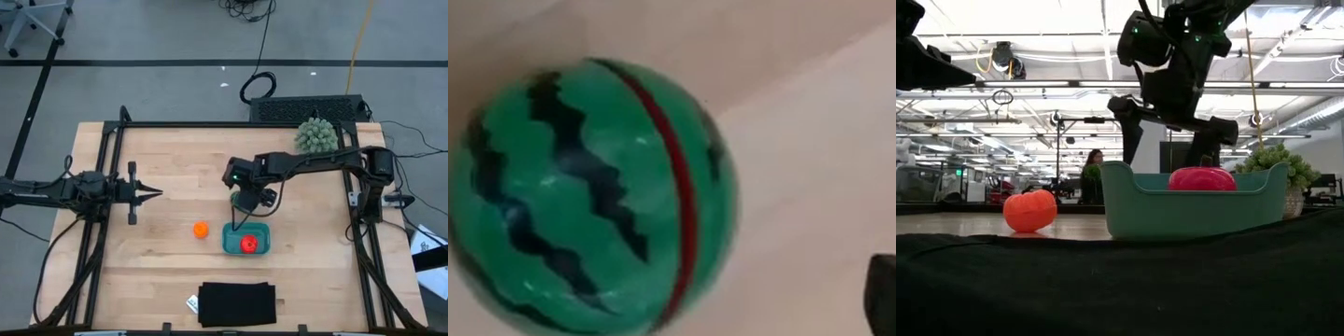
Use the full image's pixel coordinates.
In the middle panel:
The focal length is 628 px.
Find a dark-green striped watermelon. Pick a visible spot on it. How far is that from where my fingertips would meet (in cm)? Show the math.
Where the fingertips would meet: at (645, 281), depth ≈ 10.9 cm
Dark-green striped watermelon: at (591, 201), depth ≈ 10.7 cm
Ahead = object depth − fingertip depth = 10.7 − 10.9 = -0.2 cm
Right of the fingertips ≈ -0.9 cm
Down from the fingertips ≈ -1.4 cm
Straight-line distance = √(ahead² + right² + down²) = √((-0.2)² + (-0.9)² + (-1.4)²) = 1.7 cm
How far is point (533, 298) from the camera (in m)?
0.112
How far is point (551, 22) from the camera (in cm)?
15.5
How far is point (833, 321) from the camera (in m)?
0.206
